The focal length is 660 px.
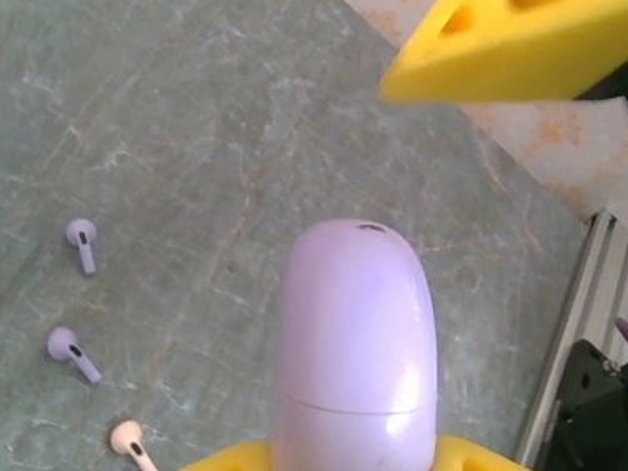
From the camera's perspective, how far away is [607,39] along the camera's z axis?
120 mm

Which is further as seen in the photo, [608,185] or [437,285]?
[608,185]

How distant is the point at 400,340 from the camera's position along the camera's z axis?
0.245ft

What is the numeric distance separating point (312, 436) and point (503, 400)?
44.0 cm

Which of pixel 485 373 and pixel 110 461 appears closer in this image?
pixel 110 461

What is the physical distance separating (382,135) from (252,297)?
22.8 centimetres

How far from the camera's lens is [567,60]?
0.128 meters

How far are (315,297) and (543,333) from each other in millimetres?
508

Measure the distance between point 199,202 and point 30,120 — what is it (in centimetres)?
11.3

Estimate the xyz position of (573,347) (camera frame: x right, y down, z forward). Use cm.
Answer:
(22.1, 9.5, 54.8)

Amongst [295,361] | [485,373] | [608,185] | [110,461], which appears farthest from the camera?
[608,185]

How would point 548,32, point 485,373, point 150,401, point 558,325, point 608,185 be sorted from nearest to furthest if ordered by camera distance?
point 548,32 → point 150,401 → point 485,373 → point 558,325 → point 608,185

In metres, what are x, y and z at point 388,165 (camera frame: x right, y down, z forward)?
(0.065, -0.060, 0.560)

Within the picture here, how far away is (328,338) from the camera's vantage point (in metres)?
0.074

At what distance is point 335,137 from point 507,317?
8.04 inches

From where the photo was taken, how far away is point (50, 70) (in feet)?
1.427

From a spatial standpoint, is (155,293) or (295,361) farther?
(155,293)

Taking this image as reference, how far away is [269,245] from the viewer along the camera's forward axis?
17.59 inches

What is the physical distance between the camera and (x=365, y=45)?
0.646 m

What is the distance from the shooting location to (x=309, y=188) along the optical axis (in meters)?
0.495

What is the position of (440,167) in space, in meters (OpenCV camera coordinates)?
(0.116, -0.063, 0.597)

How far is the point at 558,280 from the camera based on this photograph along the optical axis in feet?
1.950

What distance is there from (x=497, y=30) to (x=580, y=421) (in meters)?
0.423
